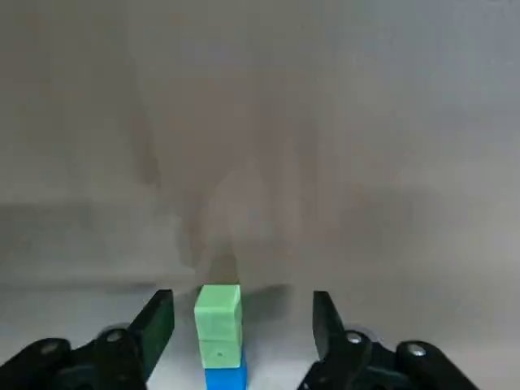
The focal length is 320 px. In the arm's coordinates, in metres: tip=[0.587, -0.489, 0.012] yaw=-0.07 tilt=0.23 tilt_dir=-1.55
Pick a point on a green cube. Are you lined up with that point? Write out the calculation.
Green cube: at (218, 311)
Where the gripper would land: (244, 299)
Gap right in the image ≈ -0.011 m
Gap up in the image ≈ 0.004 m
Image right, in the arm's axes = (cos(yaw), sin(yaw)) = (cos(-0.07), sin(-0.07)) = (0.998, -0.070)
Image up, in the arm's axes = (-sin(yaw), cos(yaw)) = (0.070, 0.998)
Move = gap right × image right + gap up × image up = -0.011 × (0.998, -0.070) + 0.004 × (0.070, 0.998) = (-0.011, 0.005) m
Target = tip + move = (0.587, -0.489) + (-0.011, 0.005) = (0.576, -0.484) m
Length of the move = √((-0.011)² + 0.005²) = 0.012 m
Lined up (within 0.02 m)? 0.012 < 0.02, so yes
